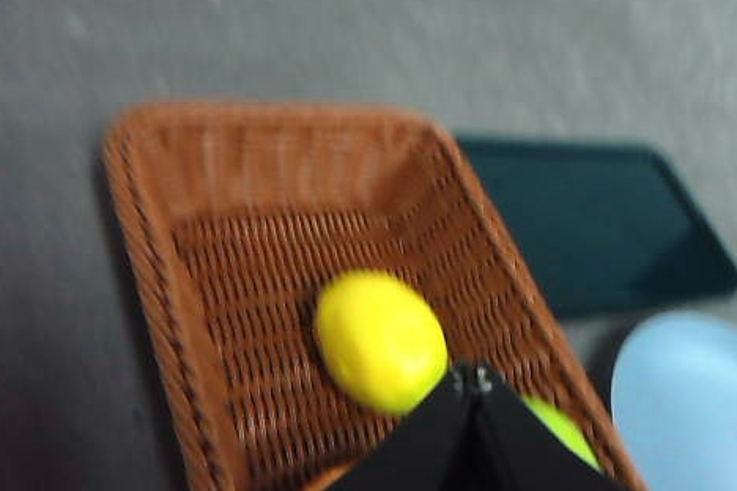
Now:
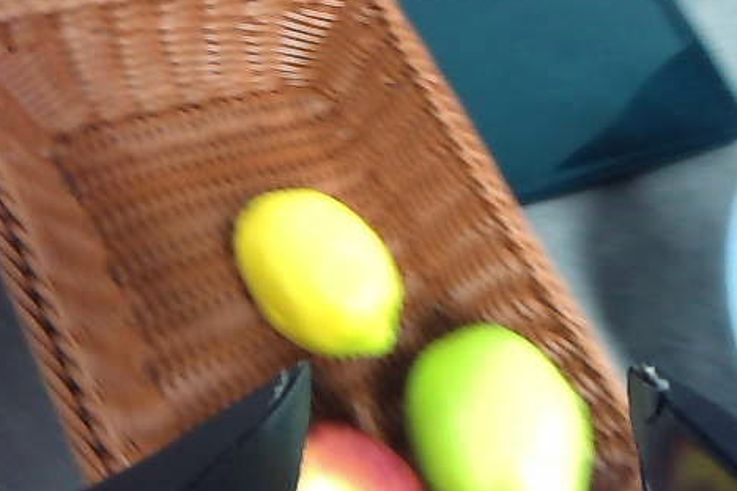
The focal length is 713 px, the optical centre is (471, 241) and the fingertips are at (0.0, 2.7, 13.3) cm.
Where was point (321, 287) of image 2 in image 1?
[389, 347]
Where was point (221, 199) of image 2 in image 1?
[300, 281]
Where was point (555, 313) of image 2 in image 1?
[579, 401]
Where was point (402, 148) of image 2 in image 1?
[454, 259]
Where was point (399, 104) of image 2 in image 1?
[454, 225]
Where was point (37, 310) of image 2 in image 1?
[168, 331]
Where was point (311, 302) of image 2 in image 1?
[378, 362]
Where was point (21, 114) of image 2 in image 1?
[161, 198]
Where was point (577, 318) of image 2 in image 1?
[598, 405]
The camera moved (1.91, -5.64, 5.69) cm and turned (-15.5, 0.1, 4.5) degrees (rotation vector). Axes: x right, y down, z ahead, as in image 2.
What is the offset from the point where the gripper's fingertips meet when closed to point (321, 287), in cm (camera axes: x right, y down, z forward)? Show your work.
Match in image 1: (389, 347)
Lens distortion: small
Corrected for the turn = (389, 347) rotated by (15.5, -0.1, -4.5) degrees = (389, 159)
Disparity in y = 159 - 287 = -128 px
Pixels from centre = 159 - 241 = -82 px
Depth = (focal length × move down - pixels from centre × move ahead) / disparity = (713 × (-5.64) - (-82) × 5.69) / (-128) = (-4021.32 - (-466.58)) / (-128) = -3554.74 / (-128) = 27.8 cm
Right of the camera = (x - centre x) × depth / focal length = (321 - 471) × 27.8 / 713 = -5.8 cm
Down from the camera = (y - centre y) × depth / focal length = (287 - 241) × 27.8 / 713 = 1.8 cm
Offset = (right, down, depth) - fingertips = (-5.8, 1.8, 27.8) - (0.0, 2.7, 13.3) = (-5.8, -0.9, 14.5) cm
Between the fingers? no
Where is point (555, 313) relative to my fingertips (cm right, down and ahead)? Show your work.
Match in image 1: (579, 401)
Lens distortion: small
Corrected for the turn = (579, 401) rotated by (15.5, -0.1, -4.5) degrees = (580, 197)
Disparity in y = 197 - 313 = -116 px
Pixels from centre = 197 - 241 = -44 px
Depth = (focal length × move down - pixels from centre × move ahead) / disparity = (713 × (-5.64) - (-44) × 5.69) / (-116) = (-4021.32 - (-250.36)) / (-116) = -3770.96 / (-116) = 32.5 cm
Right of the camera = (x - centre x) × depth / focal length = (555 - 471) × 32.5 / 713 = 3.8 cm
Down from the camera = (y - centre y) × depth / focal length = (313 - 241) × 32.5 / 713 = 3.3 cm
Offset = (right, down, depth) - fingertips = (3.8, 3.3, 32.5) - (0.0, 2.7, 13.3) = (3.8, 0.6, 19.2) cm
Between the fingers? no
